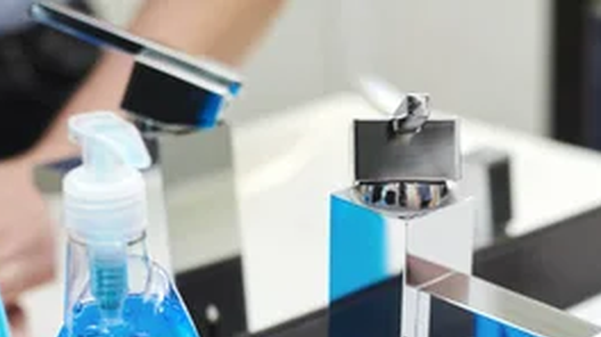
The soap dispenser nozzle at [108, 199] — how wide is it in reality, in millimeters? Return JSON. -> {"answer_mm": 30}
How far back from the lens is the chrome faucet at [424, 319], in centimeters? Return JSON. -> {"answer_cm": 98.3}
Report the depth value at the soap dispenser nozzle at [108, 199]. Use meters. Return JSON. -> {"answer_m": 0.873}
